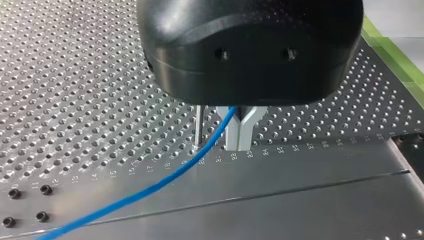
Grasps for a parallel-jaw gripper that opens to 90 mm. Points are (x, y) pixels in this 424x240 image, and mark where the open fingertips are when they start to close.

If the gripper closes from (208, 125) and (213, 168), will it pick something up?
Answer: No

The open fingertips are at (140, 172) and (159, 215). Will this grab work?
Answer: Yes

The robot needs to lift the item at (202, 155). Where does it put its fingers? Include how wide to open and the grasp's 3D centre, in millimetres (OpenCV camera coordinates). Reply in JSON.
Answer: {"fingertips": [[147, 180], [155, 205]], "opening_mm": 32, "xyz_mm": [-69, 68, 326]}

